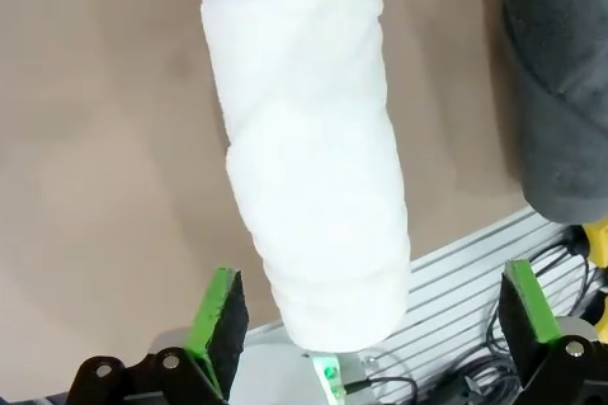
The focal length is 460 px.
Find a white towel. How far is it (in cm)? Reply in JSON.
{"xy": [310, 142], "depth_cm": 19.2}
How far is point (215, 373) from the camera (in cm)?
10.0
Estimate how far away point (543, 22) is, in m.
0.23
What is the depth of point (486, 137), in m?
0.32
